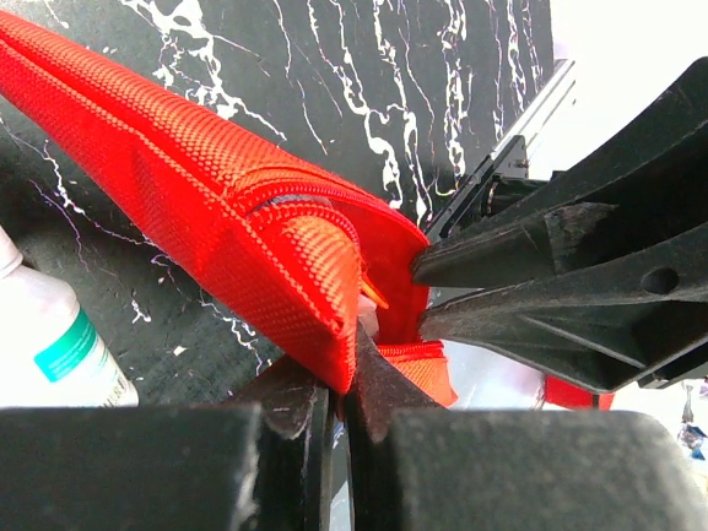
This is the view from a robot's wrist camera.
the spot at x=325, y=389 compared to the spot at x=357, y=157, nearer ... spot at x=325, y=389
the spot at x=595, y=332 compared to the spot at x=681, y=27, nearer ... spot at x=595, y=332
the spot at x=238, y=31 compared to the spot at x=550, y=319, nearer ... spot at x=550, y=319
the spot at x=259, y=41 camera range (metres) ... 0.269
